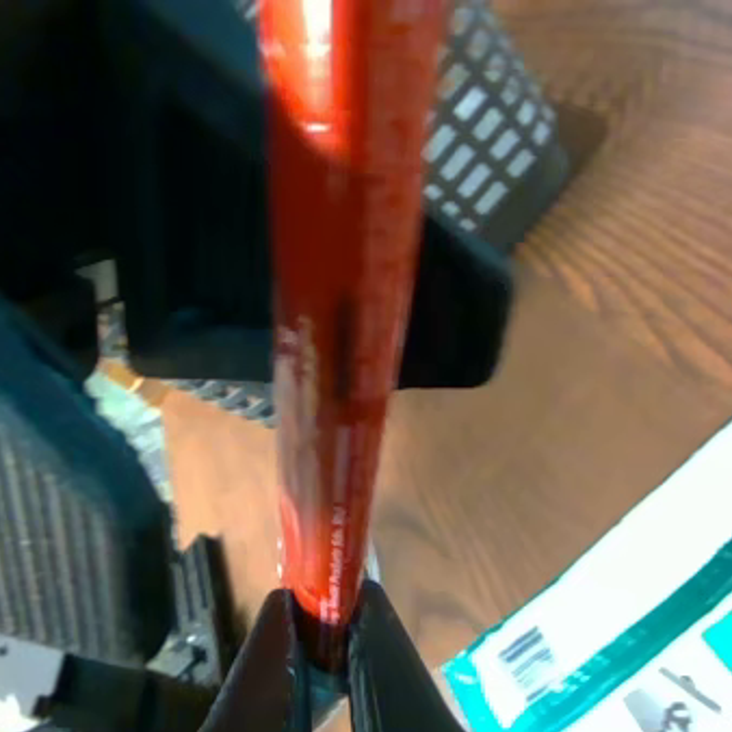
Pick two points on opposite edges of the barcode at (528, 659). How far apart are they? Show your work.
True size ~ 3.0 cm
Endpoints: (517, 640), (547, 690)
Size in pixels = sqrt((547 - 517)**2 + (690 - 640)**2) = 58 px
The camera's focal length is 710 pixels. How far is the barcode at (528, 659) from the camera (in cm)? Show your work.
Depth = focal length * true size / size in pixels = 710 * 3.0 / 58 = 36.7 cm
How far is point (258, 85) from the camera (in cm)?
9.0
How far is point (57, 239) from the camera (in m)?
0.120
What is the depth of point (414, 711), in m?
0.062
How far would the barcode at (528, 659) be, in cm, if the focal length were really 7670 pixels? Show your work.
Depth = focal length * true size / size in pixels = 7670 * 3.0 / 58 = 396.7 cm
